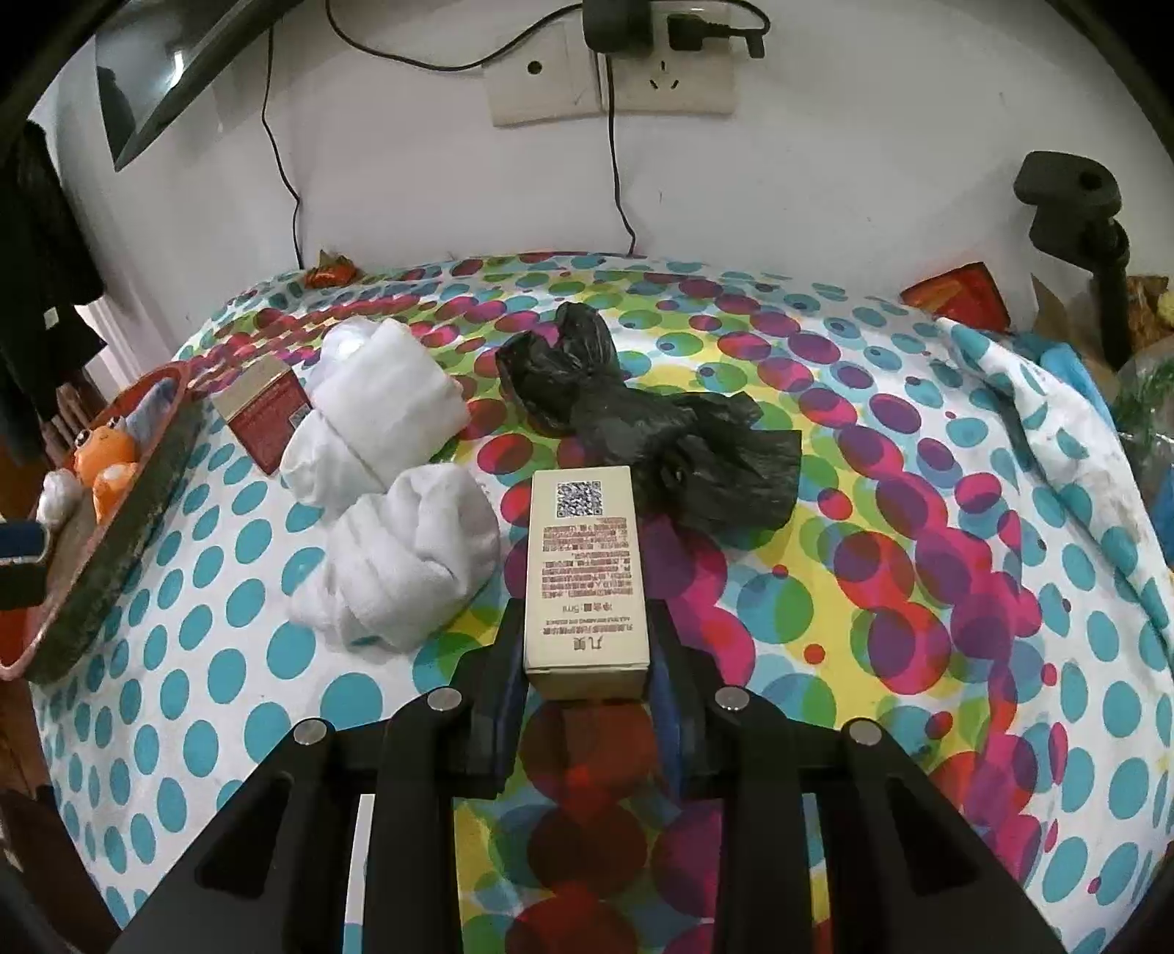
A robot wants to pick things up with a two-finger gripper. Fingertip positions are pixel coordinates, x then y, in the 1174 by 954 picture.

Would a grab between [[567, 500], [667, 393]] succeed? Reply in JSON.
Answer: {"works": true}

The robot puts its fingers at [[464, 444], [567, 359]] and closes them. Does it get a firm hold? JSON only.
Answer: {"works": false, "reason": "finger_hits_object"}

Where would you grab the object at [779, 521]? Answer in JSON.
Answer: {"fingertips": [[544, 513], [672, 382]]}

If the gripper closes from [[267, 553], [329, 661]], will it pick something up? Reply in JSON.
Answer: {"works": false, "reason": "slips"}

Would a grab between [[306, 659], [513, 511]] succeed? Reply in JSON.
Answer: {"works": true}

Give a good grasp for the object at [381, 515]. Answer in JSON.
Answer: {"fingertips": [[310, 665], [504, 503]]}

